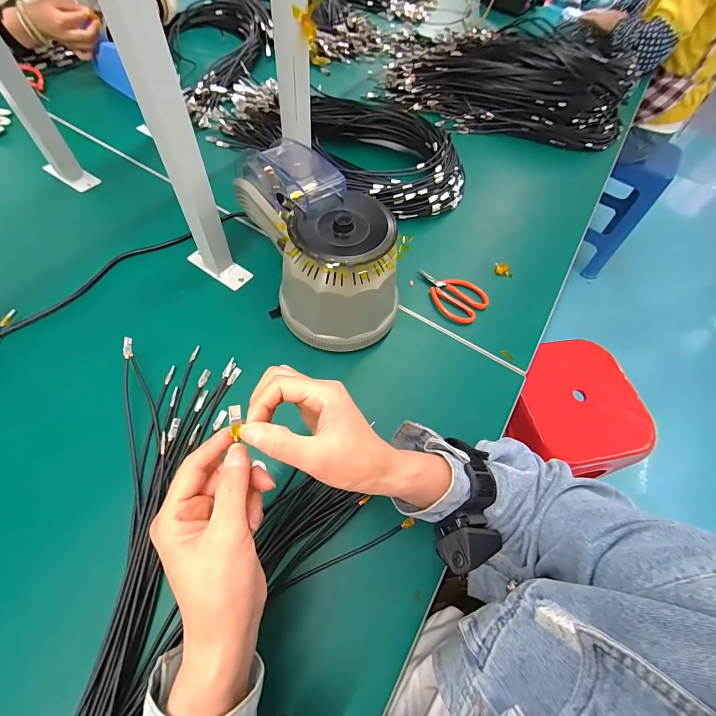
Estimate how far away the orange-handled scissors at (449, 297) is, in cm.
51.8
